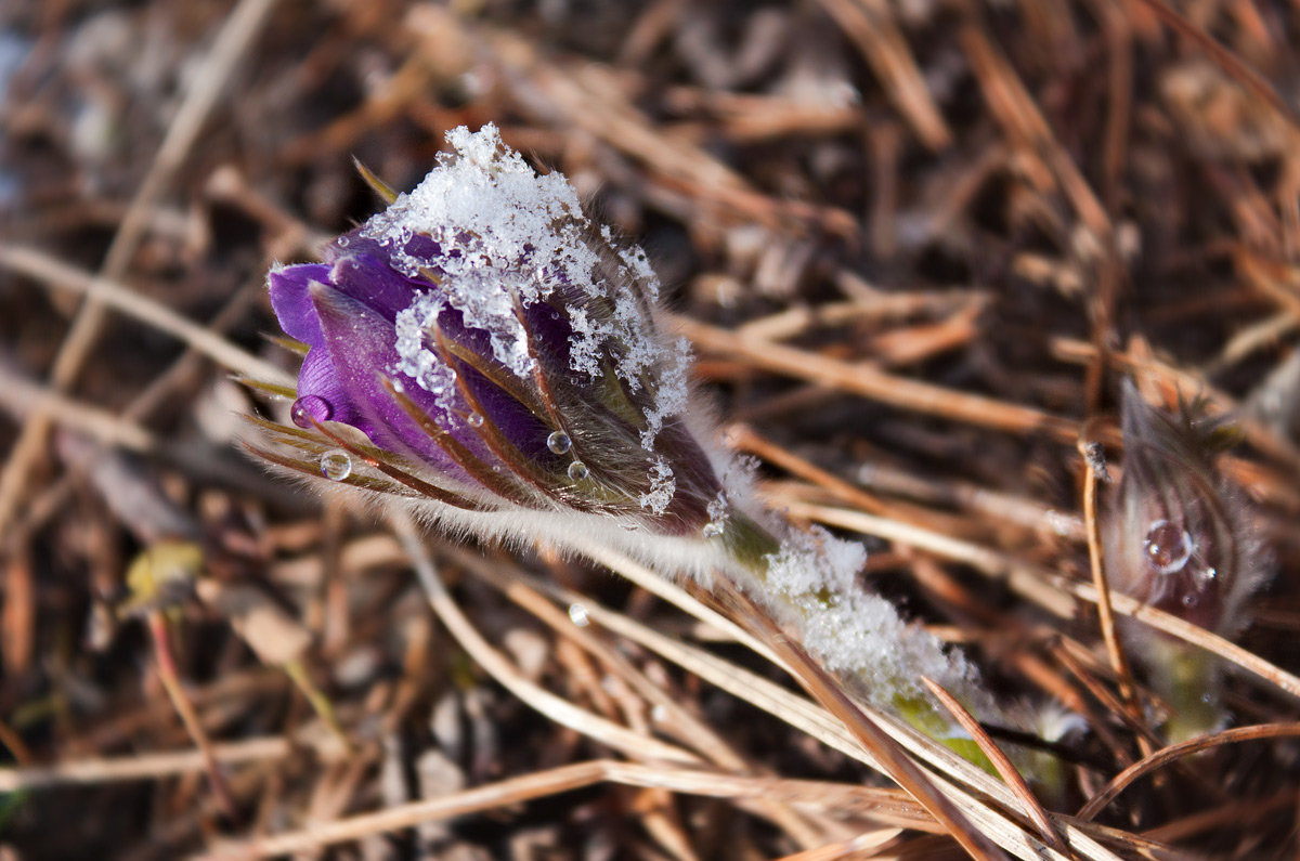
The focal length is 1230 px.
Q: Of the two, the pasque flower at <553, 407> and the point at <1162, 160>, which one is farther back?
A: the point at <1162, 160>
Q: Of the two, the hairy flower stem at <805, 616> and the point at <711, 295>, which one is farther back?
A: the point at <711, 295>
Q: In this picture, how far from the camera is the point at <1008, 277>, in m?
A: Roughly 0.130 m.
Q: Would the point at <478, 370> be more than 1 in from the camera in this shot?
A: yes
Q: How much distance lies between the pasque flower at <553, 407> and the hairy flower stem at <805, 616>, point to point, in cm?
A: Around 2.6 cm, point to point.
